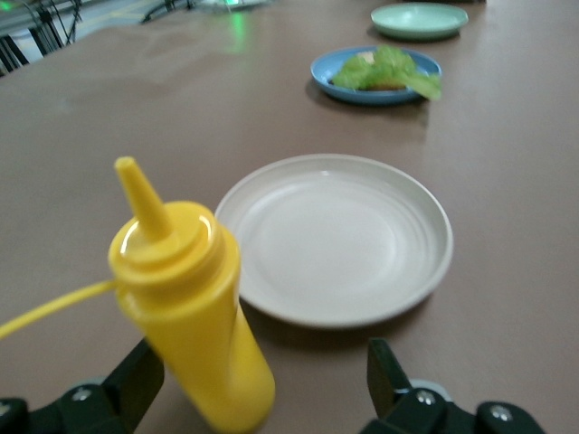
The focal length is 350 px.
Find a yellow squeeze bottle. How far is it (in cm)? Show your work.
Location: (174, 259)
Endpoints: (124, 311), (238, 280)
Size in pixels = √((238 - 124)² + (311 - 280)²) = 118 px
Real size ≈ 3.8 cm
Depth = focal length · real size / size in pixels = 350 · 3.8 / 118 = 11.3 cm
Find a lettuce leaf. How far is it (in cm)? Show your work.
Location: (393, 68)
Endpoints: (345, 64), (439, 76)
Size in pixels = √((439 - 345)² + (76 - 64)²) = 95 px
Real size ≈ 13.9 cm
Depth = focal length · real size / size in pixels = 350 · 13.9 / 95 = 51.2 cm
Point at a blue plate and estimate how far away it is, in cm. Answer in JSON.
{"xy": [327, 65], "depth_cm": 57.4}
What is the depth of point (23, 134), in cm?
49.5
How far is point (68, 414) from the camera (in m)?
0.10
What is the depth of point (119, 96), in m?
0.57
